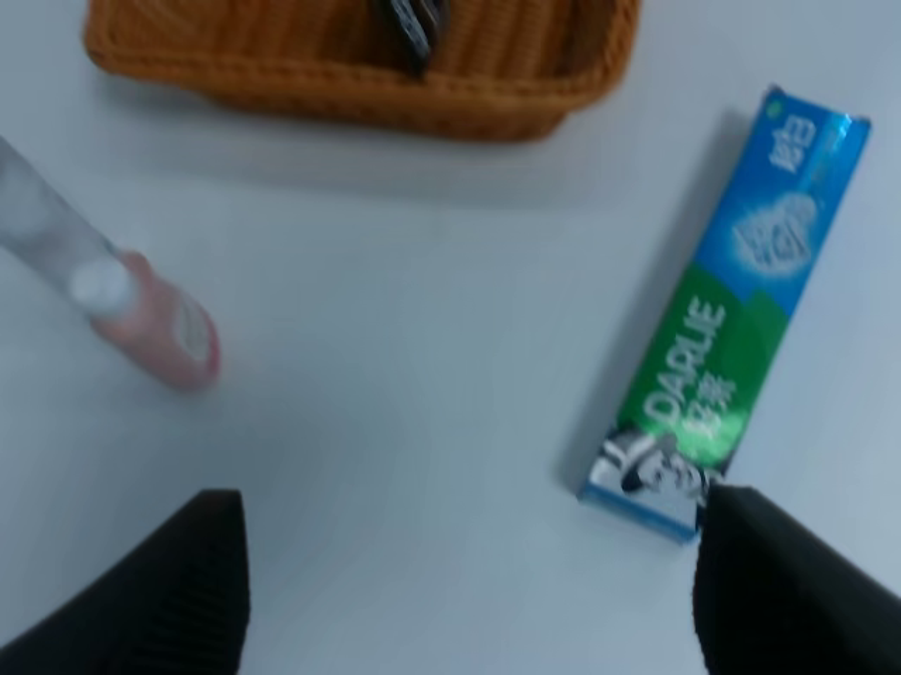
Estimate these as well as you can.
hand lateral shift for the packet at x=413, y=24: 2.0 centimeters left
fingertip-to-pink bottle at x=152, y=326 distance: 30.0 centimeters
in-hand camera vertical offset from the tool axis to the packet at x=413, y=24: 5.8 centimeters up
